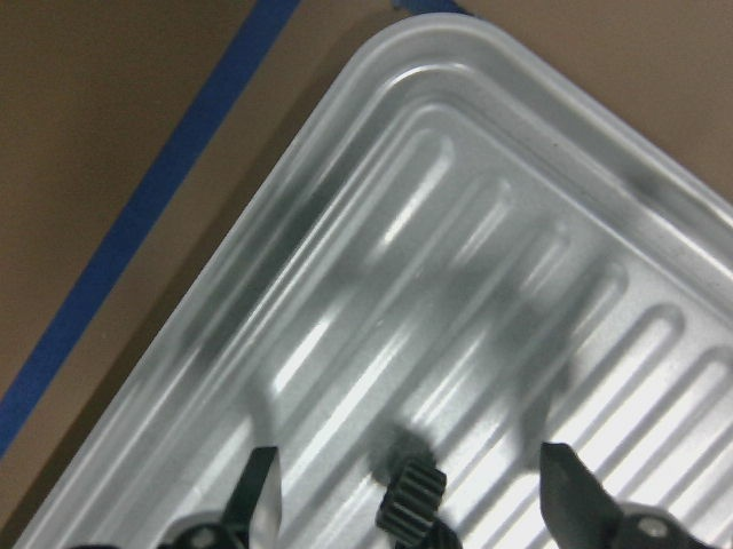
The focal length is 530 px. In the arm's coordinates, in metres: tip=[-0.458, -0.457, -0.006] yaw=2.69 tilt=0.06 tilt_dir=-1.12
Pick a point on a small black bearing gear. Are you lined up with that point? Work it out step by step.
Small black bearing gear: pixel (412, 503)
Going straight down, the gripper lands at: (408, 466)
Gap right in the image ~ 0.001 m
Gap up in the image ~ -0.004 m
Image right, in the arm's axes = (cos(yaw), sin(yaw)) = (cos(2.69), sin(2.69)) = (-0.900, 0.436)
Image up, in the arm's axes = (-sin(yaw), cos(yaw)) = (-0.436, -0.900)
Move = gap right * image right + gap up * image up = 0.001 * (-0.900, 0.436) + (-0.004) * (-0.436, -0.900) = (0.001, 0.004) m
Goal = tip + move = (-0.458, -0.457) + (0.001, 0.004) = (-0.457, -0.453) m
Distance to move = sqrt(0.001**2 + 0.004**2) = 0.004 m
Lined up (within 0.02 m)? 0.004 < 0.02, so yes
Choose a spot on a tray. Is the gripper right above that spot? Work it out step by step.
Tray: pixel (343, 170)
Going straight down, the gripper lands at: (408, 466)
Gap right in the image ~ -0.016 m
Gap up in the image ~ 0.087 m
Image right, in the arm's axes = (cos(yaw), sin(yaw)) = (cos(2.69), sin(2.69)) = (-0.900, 0.436)
Image up, in the arm's axes = (-sin(yaw), cos(yaw)) = (-0.436, -0.900)
Move = gap right * image right + gap up * image up = -0.016 * (-0.900, 0.436) + 0.087 * (-0.436, -0.900) = (-0.024, -0.085) m
Goal = tip + move = (-0.458, -0.457) + (-0.024, -0.085) = (-0.482, -0.542) m
Distance to move = sqrt((-0.024)**2 + (-0.085)**2) = 0.088 m
Lined up (within 0.02 m)? 0.088 >= 0.02, so no
